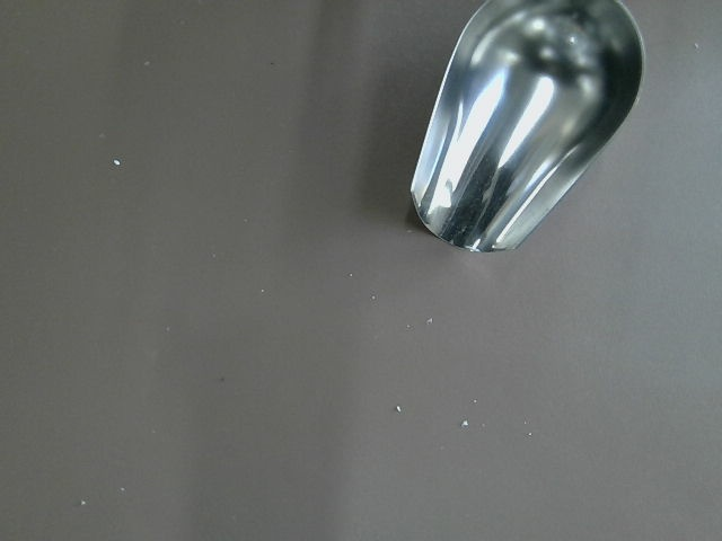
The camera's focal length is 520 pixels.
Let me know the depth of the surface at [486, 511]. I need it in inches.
approx. 12.0 in
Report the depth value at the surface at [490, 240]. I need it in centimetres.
approx. 29.4 cm
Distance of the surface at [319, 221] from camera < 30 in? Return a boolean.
true
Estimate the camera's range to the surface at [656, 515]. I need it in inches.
approx. 11.9 in
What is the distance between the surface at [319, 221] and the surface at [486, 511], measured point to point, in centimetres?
approx. 19.7 cm
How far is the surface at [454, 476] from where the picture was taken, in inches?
approx. 12.0 in
